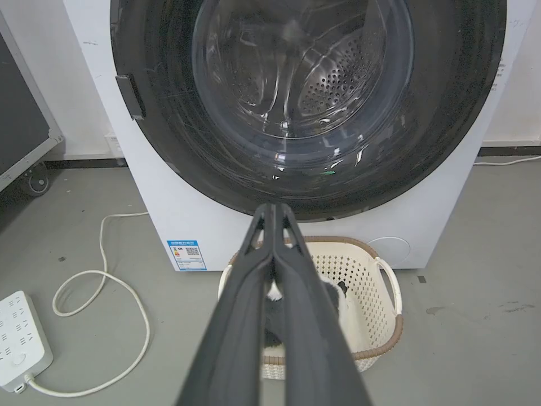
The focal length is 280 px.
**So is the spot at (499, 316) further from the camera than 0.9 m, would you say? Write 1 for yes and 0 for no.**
0

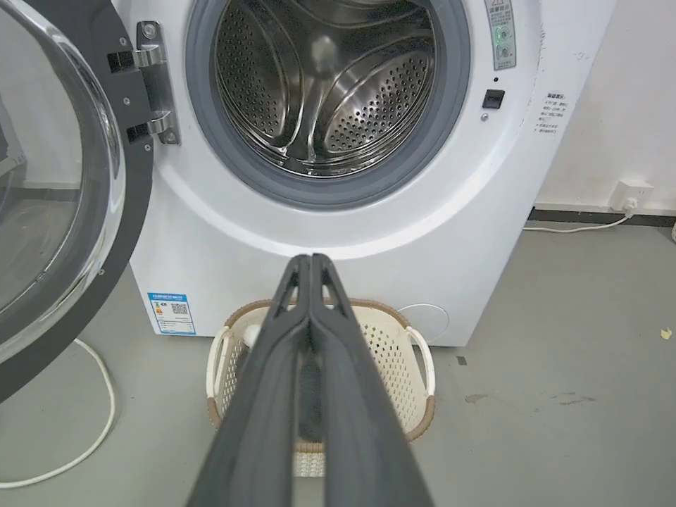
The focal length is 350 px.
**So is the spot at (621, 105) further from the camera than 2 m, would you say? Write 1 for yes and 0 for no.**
0

